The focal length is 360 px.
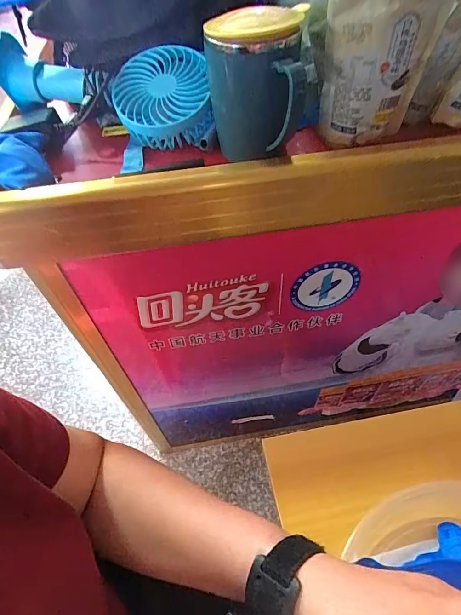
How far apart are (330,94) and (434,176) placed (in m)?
0.123

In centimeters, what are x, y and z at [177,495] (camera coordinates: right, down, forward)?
(-4.4, 15.6, 29.8)

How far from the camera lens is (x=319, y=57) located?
34.7cm

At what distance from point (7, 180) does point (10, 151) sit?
0.036 m

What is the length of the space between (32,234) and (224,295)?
0.211 metres

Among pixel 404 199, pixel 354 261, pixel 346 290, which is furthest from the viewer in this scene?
pixel 346 290

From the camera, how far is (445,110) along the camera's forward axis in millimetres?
353

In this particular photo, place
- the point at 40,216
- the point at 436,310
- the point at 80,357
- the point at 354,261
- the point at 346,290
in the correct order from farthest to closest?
the point at 80,357 → the point at 436,310 → the point at 346,290 → the point at 354,261 → the point at 40,216

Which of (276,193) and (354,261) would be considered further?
(354,261)

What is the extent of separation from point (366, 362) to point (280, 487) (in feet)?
1.118

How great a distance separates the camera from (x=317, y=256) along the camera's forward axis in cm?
40.8

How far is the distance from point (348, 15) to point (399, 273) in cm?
27.9

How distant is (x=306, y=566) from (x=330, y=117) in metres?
0.373

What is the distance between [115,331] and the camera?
0.704 meters

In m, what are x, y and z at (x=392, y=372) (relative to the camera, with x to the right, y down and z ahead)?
(0.311, 0.126, 0.686)

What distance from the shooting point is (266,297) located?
0.458 meters

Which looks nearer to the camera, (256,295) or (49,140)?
(49,140)

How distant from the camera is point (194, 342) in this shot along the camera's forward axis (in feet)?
1.675

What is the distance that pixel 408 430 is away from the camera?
1.215 ft

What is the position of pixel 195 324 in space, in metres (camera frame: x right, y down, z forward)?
(-0.047, 0.023, 0.479)

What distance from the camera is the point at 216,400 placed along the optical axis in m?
0.661

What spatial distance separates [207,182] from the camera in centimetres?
30.7

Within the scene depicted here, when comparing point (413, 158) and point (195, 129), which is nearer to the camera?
point (413, 158)
